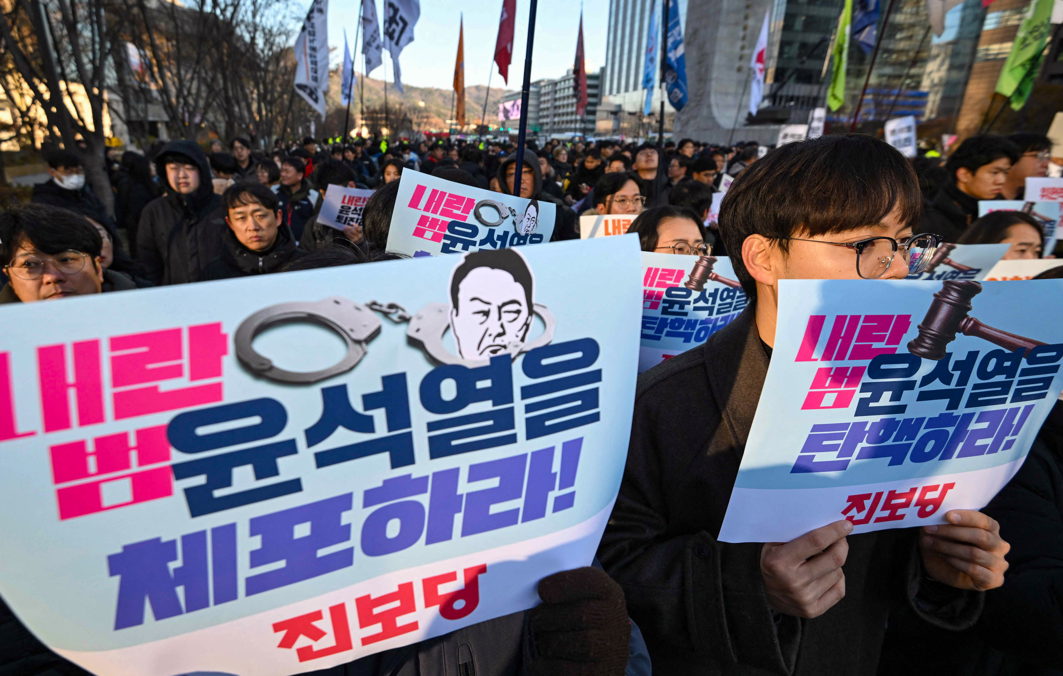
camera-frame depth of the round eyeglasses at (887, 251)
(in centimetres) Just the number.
60.2

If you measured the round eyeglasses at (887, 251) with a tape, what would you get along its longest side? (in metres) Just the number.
0.140

